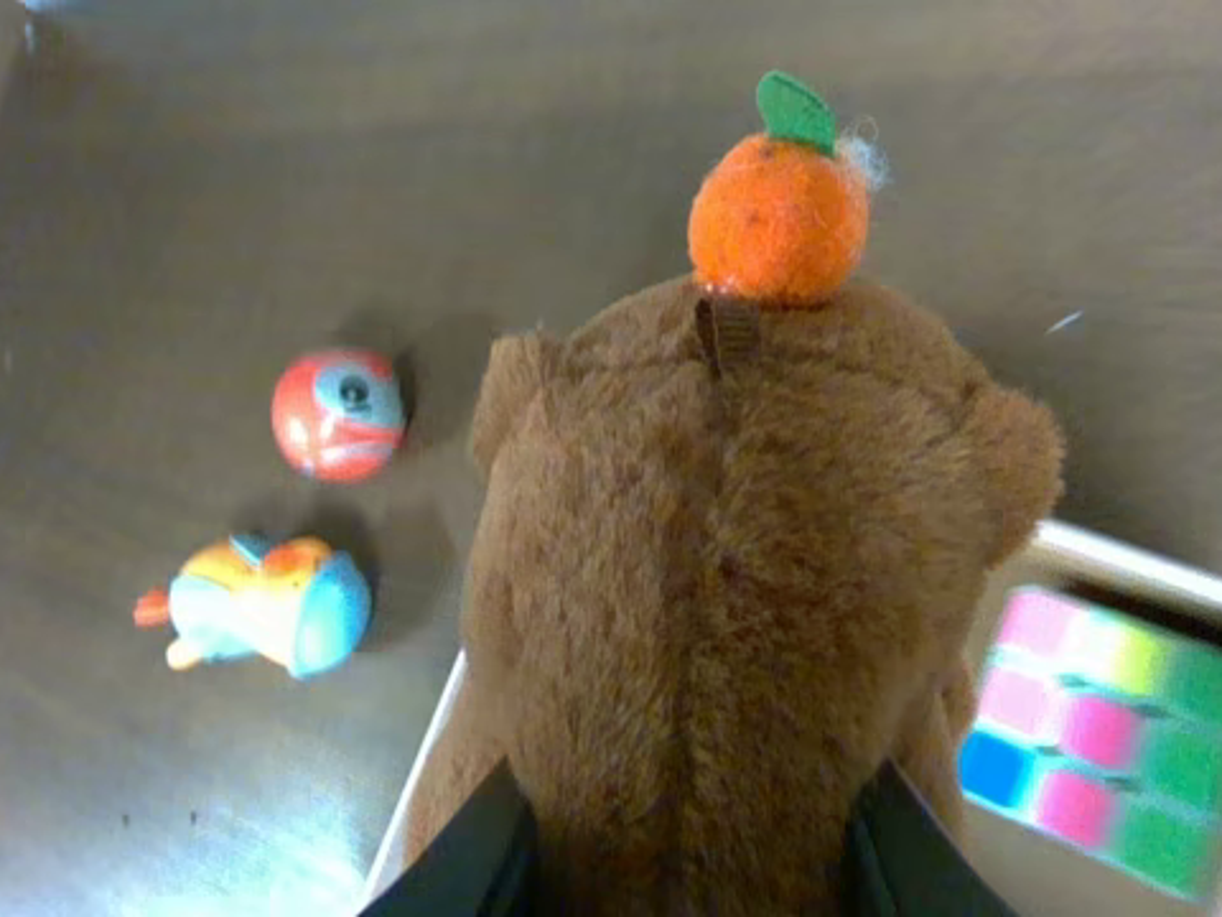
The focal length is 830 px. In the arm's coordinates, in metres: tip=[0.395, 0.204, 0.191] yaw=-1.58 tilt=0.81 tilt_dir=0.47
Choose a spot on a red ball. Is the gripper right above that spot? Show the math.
Red ball: at (334, 408)
Where the gripper would land: (943, 710)
Error right in the image ~ -0.244 m
Error up in the image ~ 0.125 m
Image right, in the arm's axes = (cos(yaw), sin(yaw)) = (cos(-1.58), sin(-1.58)) = (-0.009, -1.000)
Image up, in the arm's axes = (-sin(yaw), cos(yaw)) = (1.000, -0.009)
Move = error right * image right + error up * image up = -0.244 * (-0.009, -1.000) + 0.125 * (1.000, -0.009) = (0.127, 0.243) m
Goal = tip + move = (0.395, 0.204) + (0.127, 0.243) = (0.522, 0.447) m
Distance to move = sqrt(0.127**2 + 0.243**2) = 0.274 m
Lined up (within 0.02 m)? 0.274 >= 0.02, so no
